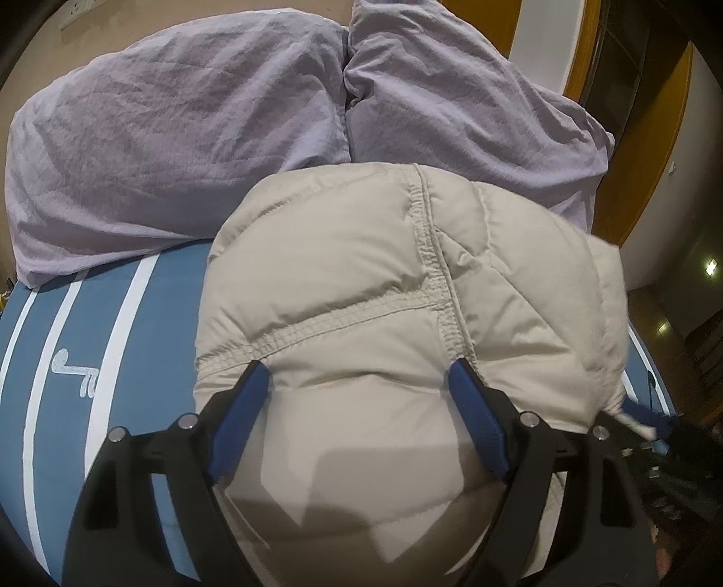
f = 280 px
Need to know how much deeper the beige puffer jacket seen at x=370, y=289 is than the spot at x=446, y=460. 3.0cm
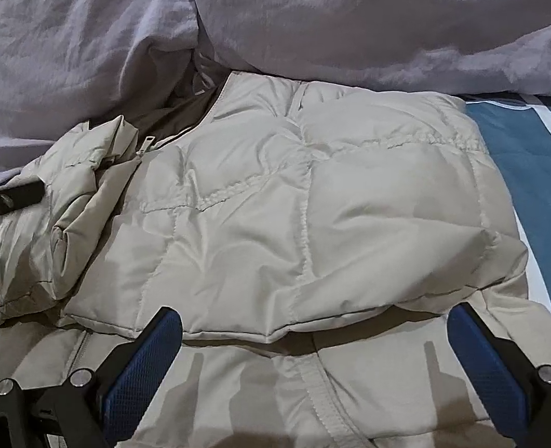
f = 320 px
Need to know how much deeper the spot at x=518, y=118 is than the spot at x=142, y=260. 7.8cm
